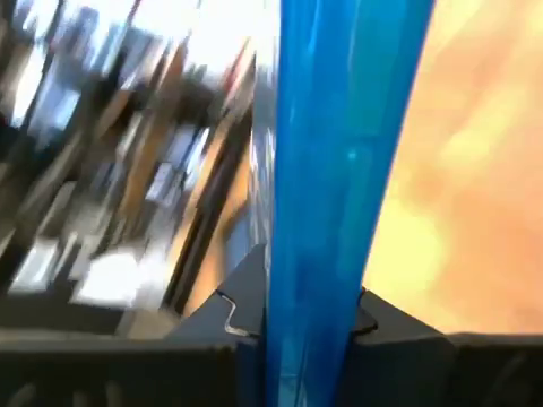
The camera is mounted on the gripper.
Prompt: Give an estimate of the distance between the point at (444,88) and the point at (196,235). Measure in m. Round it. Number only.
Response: 0.46

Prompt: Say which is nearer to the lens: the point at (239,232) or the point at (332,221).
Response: point at (332,221)

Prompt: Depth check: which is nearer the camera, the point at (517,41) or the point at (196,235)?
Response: point at (517,41)

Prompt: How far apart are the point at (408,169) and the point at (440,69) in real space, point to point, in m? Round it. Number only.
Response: 0.09

